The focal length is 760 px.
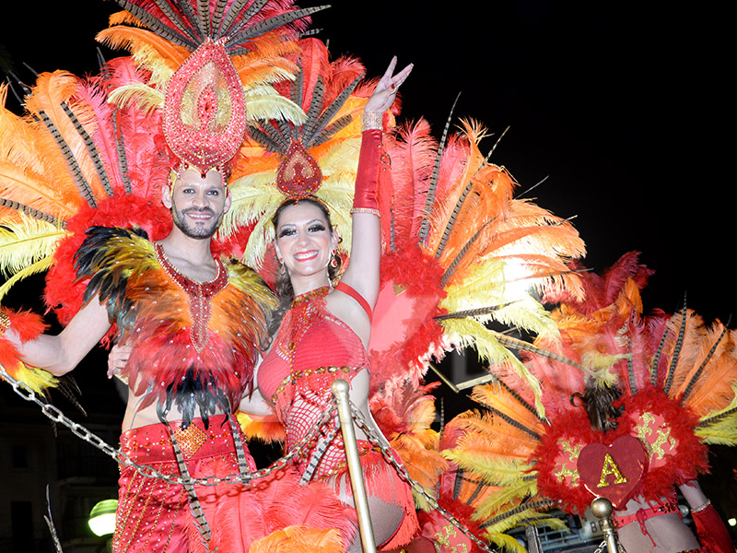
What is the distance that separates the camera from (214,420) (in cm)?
303

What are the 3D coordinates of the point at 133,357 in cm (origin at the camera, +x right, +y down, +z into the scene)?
(-94, 32, 303)

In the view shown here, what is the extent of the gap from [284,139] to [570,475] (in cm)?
337

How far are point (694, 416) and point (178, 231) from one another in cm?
422

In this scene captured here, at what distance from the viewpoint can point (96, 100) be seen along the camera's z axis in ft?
12.9

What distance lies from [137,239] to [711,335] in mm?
4849

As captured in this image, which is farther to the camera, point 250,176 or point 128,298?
point 250,176

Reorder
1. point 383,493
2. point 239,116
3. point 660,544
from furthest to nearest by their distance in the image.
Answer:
1. point 660,544
2. point 239,116
3. point 383,493

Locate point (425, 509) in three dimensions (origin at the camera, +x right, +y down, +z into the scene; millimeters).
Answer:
(464, 1906, 6198)

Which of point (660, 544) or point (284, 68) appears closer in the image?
point (284, 68)

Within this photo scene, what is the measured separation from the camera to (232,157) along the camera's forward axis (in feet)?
11.2

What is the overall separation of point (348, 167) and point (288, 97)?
499mm

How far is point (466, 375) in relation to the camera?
903cm

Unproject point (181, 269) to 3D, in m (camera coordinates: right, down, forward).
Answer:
(-0.81, -0.03, 3.29)

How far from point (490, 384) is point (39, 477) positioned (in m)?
10.3

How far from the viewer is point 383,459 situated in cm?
294

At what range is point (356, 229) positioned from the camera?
3.17m

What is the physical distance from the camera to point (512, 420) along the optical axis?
618 cm

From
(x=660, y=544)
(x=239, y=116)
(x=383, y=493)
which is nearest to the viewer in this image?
(x=383, y=493)

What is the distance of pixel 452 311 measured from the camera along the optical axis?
147 inches

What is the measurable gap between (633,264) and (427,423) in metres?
2.55

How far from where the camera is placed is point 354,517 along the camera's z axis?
2.74m

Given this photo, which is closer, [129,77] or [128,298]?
[128,298]
